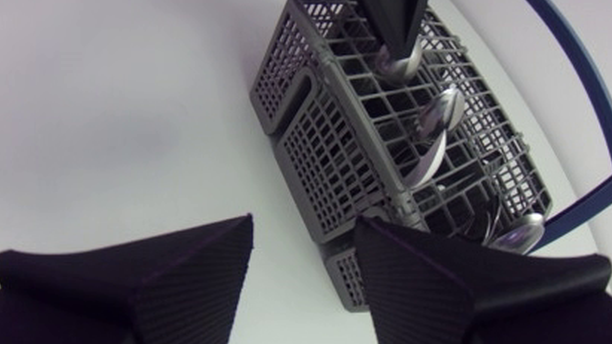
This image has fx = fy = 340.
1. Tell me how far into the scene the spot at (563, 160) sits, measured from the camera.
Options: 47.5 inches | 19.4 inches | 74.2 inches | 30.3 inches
19.4 inches
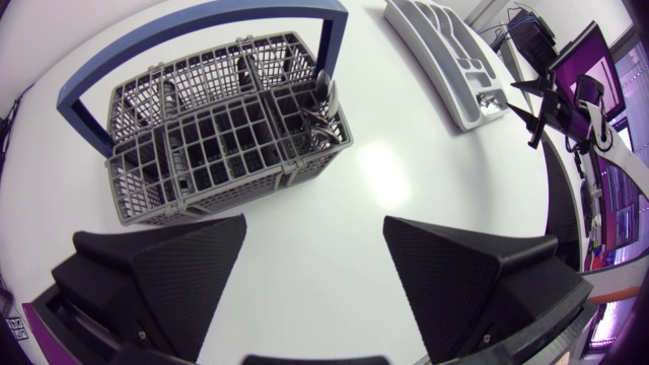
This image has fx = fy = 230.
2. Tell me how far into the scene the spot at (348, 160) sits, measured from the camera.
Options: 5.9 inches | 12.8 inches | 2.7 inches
12.8 inches
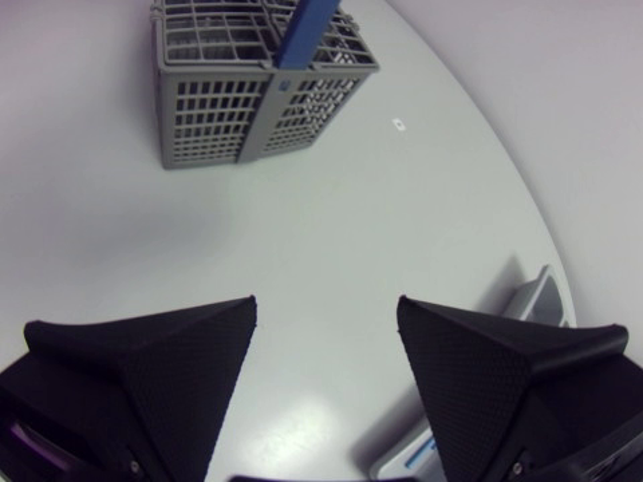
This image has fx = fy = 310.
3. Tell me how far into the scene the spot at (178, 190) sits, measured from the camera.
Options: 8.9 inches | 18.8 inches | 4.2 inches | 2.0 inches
8.9 inches
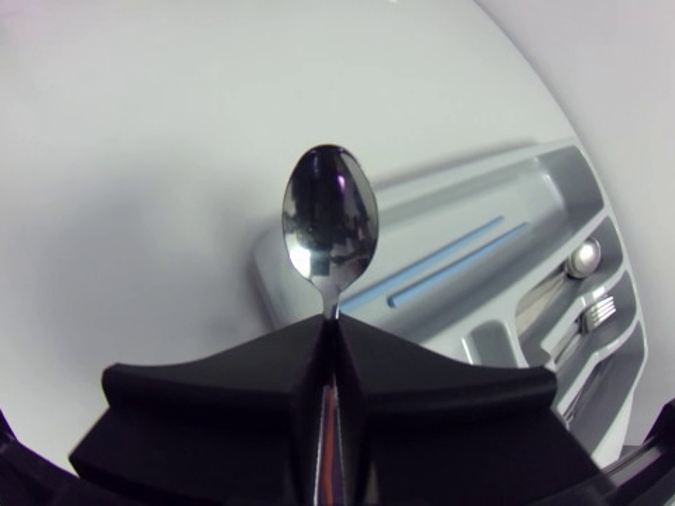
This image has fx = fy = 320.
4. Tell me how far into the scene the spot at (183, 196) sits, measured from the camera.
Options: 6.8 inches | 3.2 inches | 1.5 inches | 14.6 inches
6.8 inches
